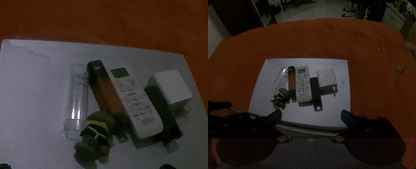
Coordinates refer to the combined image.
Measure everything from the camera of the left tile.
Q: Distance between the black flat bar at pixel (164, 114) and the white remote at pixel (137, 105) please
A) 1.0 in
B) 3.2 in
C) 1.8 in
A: C) 1.8 in
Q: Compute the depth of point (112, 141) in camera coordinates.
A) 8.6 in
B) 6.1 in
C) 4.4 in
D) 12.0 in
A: D) 12.0 in
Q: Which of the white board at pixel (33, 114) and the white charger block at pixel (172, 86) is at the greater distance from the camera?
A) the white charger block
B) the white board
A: A) the white charger block
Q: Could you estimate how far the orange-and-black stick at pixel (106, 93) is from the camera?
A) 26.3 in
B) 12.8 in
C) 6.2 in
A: B) 12.8 in
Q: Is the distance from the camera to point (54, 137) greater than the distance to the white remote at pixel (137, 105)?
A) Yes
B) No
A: B) No
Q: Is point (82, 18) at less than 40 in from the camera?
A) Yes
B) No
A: A) Yes
